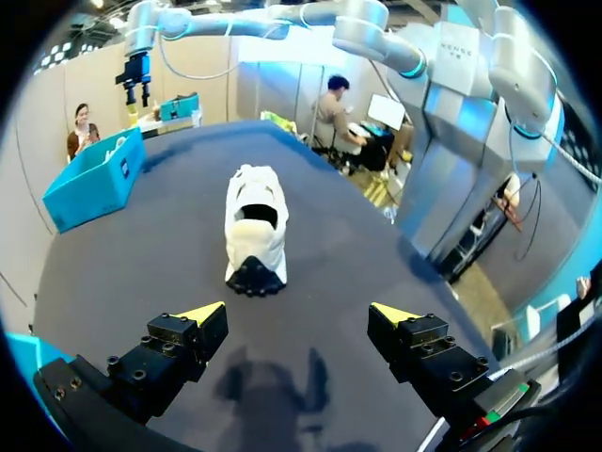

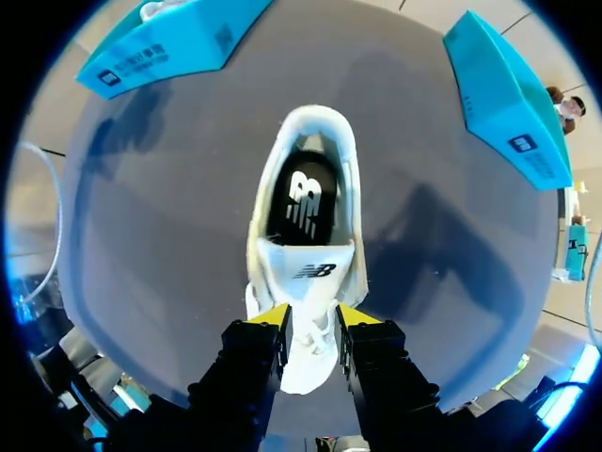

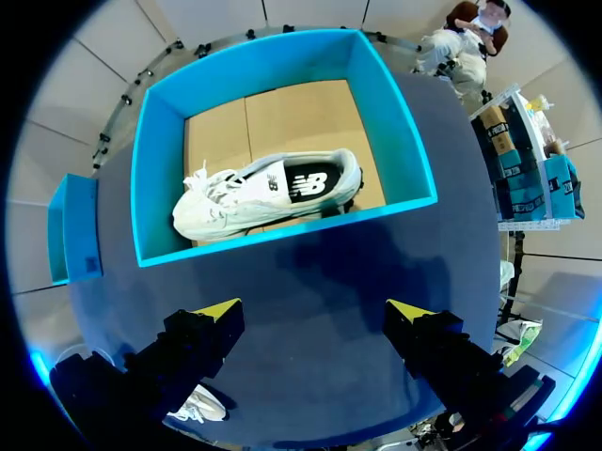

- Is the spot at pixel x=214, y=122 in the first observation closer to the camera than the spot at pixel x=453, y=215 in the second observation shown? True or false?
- False.
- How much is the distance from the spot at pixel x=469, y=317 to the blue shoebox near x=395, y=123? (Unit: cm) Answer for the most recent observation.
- 44.5 centimetres.
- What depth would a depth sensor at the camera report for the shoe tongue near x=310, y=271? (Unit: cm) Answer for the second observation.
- 13.0 centimetres.
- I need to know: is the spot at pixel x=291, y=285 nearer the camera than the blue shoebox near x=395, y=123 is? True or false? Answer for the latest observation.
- False.
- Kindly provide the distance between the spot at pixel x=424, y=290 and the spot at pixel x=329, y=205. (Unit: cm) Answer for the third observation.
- 25.4 centimetres.
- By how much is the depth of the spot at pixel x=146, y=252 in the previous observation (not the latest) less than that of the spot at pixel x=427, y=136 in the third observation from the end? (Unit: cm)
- 34.4 centimetres.
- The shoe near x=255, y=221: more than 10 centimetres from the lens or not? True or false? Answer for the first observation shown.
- True.
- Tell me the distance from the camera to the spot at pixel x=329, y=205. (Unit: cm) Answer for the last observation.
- 23.7 centimetres.
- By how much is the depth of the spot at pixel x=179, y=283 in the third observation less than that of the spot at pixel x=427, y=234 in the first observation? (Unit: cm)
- 34.8 centimetres.
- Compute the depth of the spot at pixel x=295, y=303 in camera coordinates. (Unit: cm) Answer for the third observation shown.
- 31.9 centimetres.
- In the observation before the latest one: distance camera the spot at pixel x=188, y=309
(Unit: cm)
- 21.5 centimetres.
